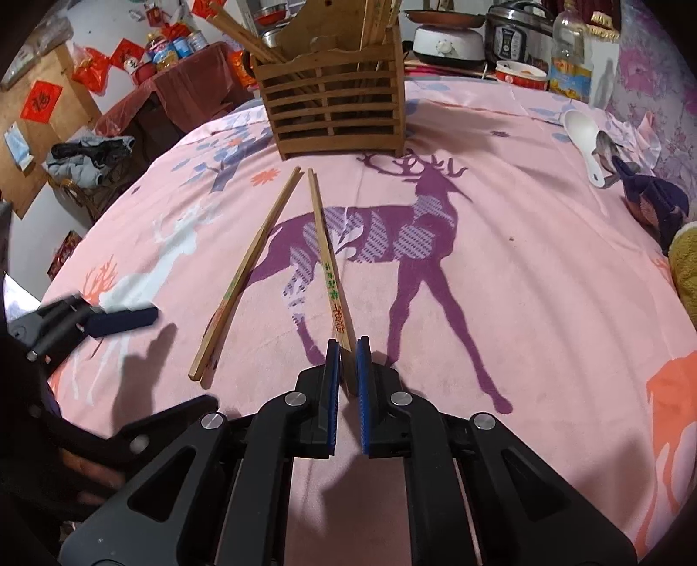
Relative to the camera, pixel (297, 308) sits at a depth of 15.5 cm.
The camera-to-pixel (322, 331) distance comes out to 14.3 cm.
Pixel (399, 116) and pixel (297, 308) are 20.0 cm apart.
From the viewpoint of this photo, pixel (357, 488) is 9.0 cm away.
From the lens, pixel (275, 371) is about 13.2 cm away.
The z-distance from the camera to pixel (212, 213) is 23.6 cm.
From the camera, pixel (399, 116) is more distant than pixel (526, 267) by 7.9 cm.
